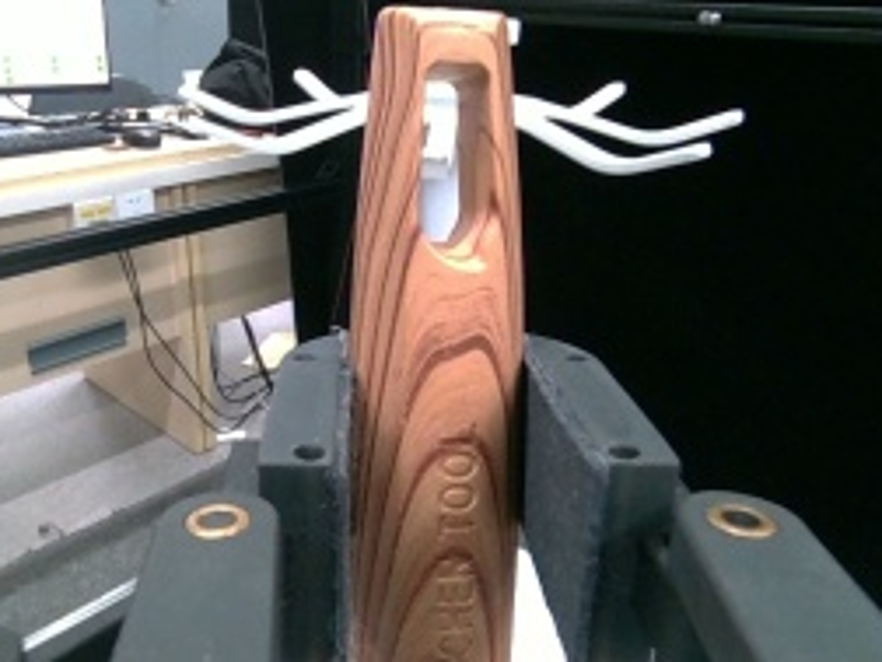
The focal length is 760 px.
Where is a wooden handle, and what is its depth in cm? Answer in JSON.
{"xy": [439, 288], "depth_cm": 9.3}
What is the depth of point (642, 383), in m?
1.268
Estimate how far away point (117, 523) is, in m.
1.658
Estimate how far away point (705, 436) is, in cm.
122.1
